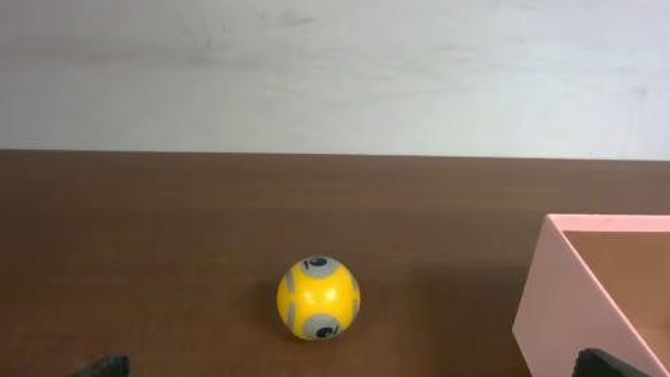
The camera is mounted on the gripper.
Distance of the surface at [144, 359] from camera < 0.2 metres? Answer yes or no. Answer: No
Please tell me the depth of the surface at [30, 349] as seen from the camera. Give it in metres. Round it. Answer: 0.32 metres from the camera.
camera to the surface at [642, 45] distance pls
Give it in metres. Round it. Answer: The camera is 0.56 metres from the surface at [642, 45].
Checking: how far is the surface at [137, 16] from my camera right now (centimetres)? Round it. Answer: The camera is 55 centimetres from the surface at [137, 16].
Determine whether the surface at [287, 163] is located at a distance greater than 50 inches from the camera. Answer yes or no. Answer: No
